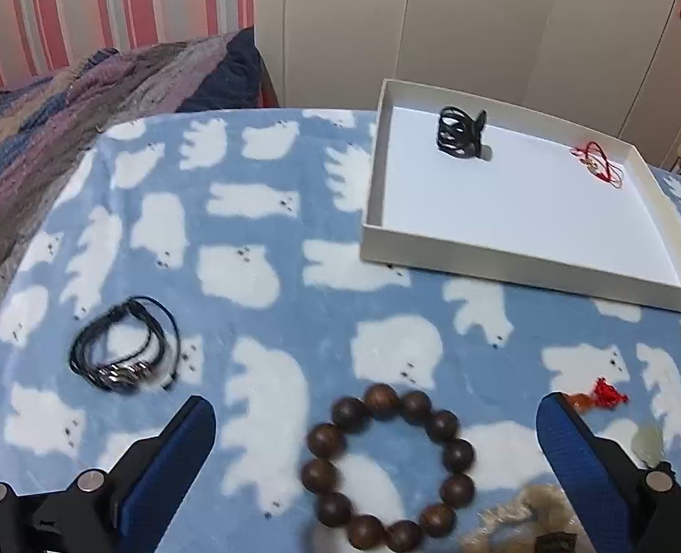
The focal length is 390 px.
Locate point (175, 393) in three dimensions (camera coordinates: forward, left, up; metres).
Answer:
(0.216, 0.101, -0.069)

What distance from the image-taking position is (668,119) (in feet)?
3.187

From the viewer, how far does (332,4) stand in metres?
0.861

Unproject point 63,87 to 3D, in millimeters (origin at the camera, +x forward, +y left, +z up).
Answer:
(951, 933, 629)

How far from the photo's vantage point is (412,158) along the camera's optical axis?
0.365m

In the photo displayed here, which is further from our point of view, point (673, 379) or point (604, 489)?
point (673, 379)

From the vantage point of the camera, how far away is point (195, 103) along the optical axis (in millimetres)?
821

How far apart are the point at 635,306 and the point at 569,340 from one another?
9.6cm

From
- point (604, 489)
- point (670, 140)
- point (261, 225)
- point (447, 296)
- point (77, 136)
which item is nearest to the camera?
point (604, 489)

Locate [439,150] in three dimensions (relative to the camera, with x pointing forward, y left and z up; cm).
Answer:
(37.8, -9.9, 13.0)

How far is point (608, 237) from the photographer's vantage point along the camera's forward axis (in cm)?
32.2

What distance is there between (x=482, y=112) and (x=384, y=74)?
802 mm

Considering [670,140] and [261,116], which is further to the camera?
[670,140]

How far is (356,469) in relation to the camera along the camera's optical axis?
0.197m

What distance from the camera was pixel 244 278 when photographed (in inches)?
10.56

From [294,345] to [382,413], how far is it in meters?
0.069

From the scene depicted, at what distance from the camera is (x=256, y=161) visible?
346 millimetres

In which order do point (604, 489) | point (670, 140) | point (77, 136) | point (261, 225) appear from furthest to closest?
point (670, 140)
point (77, 136)
point (261, 225)
point (604, 489)

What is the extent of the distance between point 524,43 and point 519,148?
0.800m

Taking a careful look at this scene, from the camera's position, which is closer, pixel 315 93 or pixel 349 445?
pixel 349 445

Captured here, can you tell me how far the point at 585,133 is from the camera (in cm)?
39.4

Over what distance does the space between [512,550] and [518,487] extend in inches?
1.65

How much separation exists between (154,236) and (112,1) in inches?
69.40
